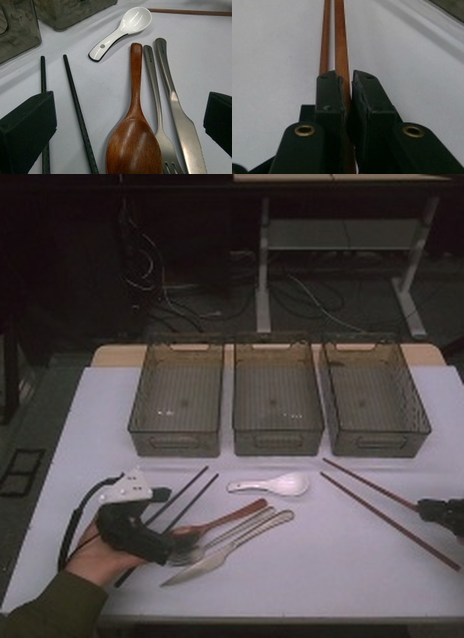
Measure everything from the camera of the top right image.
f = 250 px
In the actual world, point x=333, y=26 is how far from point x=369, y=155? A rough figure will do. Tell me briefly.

About 15 cm, straight-line.

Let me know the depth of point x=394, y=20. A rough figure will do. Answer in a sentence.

It's roughly 20 cm from the lens.

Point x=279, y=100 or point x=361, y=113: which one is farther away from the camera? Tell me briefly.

Looks like point x=279, y=100.

